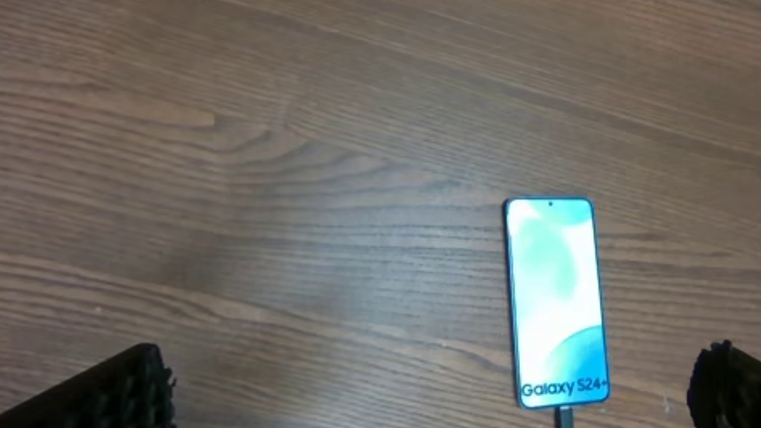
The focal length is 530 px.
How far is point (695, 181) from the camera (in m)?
0.47
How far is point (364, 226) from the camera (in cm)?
38.5
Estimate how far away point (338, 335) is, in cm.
36.7
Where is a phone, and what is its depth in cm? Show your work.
Position in the image: (560, 364)
Edges: (548, 199), (564, 404)
Size in pixels = sqrt((564 - 548)^2 + (404 - 199)^2) = 206 px
Physical size ≈ 15.5 cm
Depth = focal length * physical size / size in pixels = 530 * 15.5 / 206 = 39.9 cm
